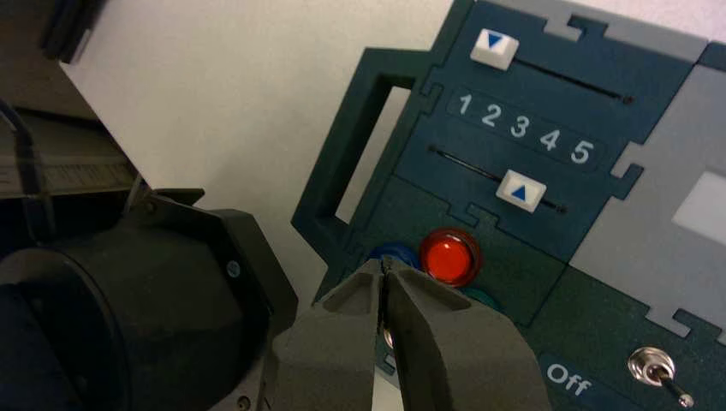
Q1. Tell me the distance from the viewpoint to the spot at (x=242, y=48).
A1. around 34.8 centimetres

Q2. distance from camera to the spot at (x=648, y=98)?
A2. around 15.9 centimetres

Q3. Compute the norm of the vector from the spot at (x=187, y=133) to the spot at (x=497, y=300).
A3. around 34.0 centimetres

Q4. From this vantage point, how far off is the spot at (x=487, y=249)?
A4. around 18.8 centimetres

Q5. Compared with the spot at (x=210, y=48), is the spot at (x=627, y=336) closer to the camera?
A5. yes

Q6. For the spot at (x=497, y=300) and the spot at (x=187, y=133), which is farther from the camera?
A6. the spot at (x=187, y=133)

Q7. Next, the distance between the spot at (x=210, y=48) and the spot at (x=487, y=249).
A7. around 33.2 centimetres

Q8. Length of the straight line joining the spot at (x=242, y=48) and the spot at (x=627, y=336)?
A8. around 36.5 centimetres

